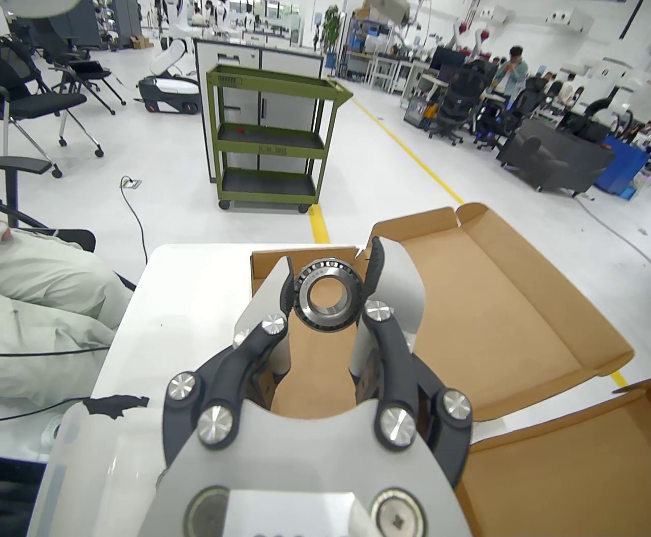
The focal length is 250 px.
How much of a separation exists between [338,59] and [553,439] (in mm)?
5767

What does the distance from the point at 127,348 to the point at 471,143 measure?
3.958 meters

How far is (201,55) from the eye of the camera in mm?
1263

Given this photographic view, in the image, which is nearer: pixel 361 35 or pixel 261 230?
pixel 261 230

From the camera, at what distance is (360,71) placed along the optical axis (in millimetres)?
4512

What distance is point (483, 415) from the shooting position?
0.844 feet

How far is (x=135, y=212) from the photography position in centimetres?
142.4

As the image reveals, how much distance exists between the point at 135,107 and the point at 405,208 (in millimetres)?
3202

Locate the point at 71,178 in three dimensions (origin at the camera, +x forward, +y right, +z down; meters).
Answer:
(1.562, -1.700, -0.538)

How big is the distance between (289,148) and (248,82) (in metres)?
0.360

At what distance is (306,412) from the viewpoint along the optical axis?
32.4 cm

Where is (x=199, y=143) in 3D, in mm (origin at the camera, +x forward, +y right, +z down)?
(2217, -1109, -1058)

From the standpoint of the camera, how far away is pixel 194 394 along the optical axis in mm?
69

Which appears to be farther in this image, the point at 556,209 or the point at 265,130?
the point at 556,209

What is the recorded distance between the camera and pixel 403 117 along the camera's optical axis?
3507mm

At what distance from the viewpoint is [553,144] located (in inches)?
82.82

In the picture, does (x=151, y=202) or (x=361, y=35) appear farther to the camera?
(x=361, y=35)

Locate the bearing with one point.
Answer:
(327,300)
